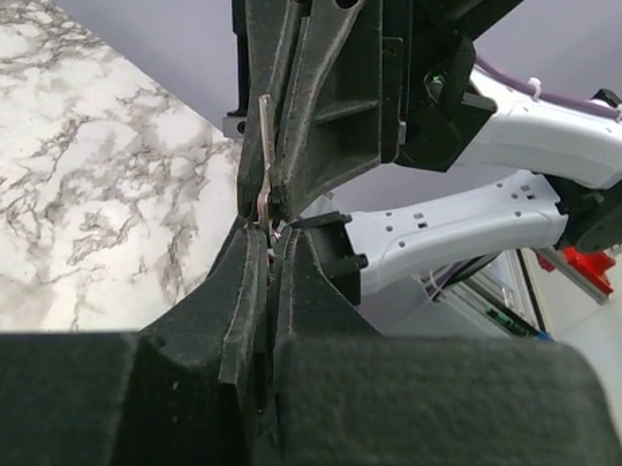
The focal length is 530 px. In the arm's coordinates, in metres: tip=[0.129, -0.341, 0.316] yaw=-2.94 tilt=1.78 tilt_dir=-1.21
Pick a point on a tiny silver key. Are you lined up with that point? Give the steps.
Tiny silver key: pixel (265, 154)
Going straight down, the gripper lands at: (276, 243)
Offset right in the image ≈ -0.016 m
Offset up in the image ≈ 0.013 m
Image right, in the arm's axes = (cos(yaw), sin(yaw)) = (cos(-2.94), sin(-2.94)) = (-0.980, -0.200)
Image up, in the arm's axes = (-sin(yaw), cos(yaw)) = (0.200, -0.980)
Move = offset right × image right + offset up × image up = -0.016 × (-0.980, -0.200) + 0.013 × (0.200, -0.980) = (0.018, -0.010) m
Goal = tip + move = (0.129, -0.341) + (0.018, -0.010) = (0.147, -0.351) m
Length of the move = √(0.018² + (-0.010)²) = 0.021 m
Lined up (within 0.02 m)? 0.021 ≥ 0.02, so no
